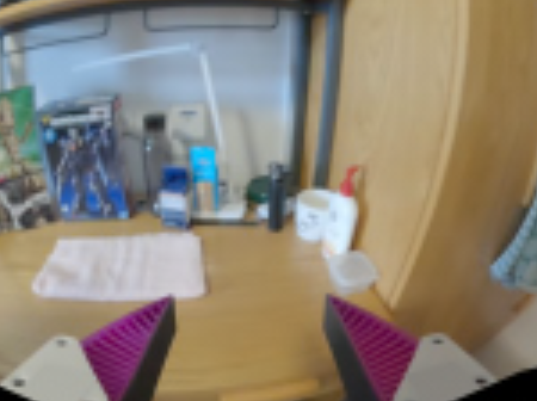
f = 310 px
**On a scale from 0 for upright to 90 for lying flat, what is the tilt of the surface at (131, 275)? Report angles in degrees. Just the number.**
90

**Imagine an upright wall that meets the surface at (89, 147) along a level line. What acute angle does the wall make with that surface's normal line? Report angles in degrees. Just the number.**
86

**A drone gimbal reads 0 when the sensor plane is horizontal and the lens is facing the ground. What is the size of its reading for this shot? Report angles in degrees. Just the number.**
60

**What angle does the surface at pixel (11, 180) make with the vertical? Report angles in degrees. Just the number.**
5

